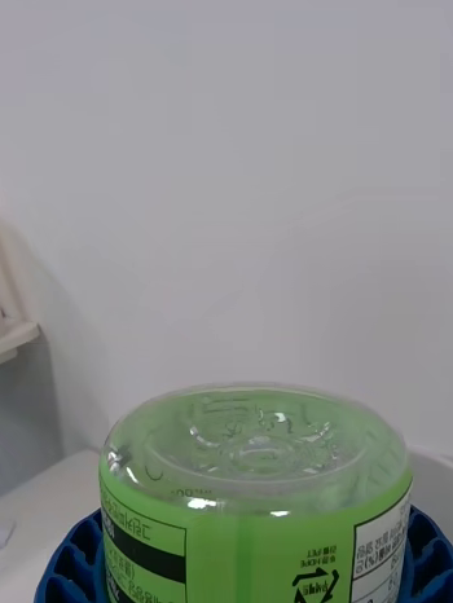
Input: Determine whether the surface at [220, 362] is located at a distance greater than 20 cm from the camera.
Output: Yep
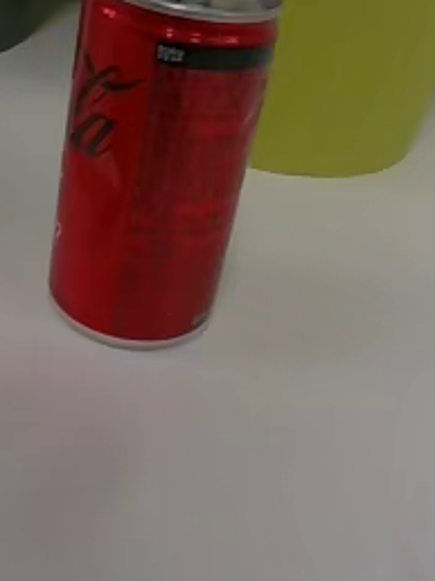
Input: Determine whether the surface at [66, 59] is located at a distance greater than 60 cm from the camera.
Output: Nope
